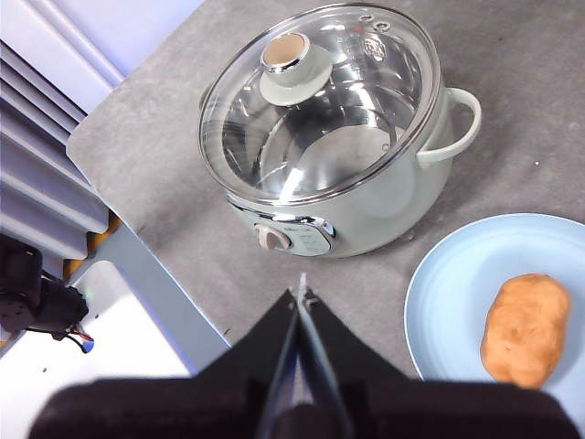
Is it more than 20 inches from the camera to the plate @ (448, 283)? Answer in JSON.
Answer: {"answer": false}
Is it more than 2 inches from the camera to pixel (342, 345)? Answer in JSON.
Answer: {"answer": true}
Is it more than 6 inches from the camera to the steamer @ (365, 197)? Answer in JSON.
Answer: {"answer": true}
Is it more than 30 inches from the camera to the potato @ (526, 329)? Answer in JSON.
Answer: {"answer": false}
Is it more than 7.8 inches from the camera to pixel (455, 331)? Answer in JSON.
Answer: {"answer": true}
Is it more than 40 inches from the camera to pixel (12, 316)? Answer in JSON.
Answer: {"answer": false}
